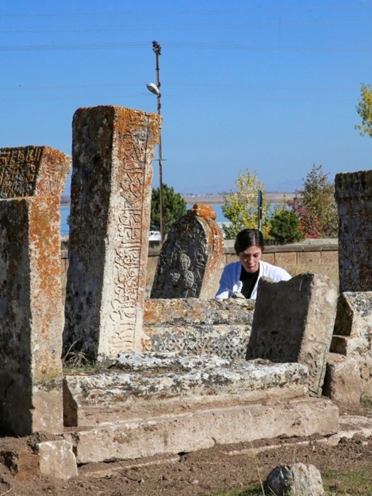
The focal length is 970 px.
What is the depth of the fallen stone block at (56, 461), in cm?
529.3
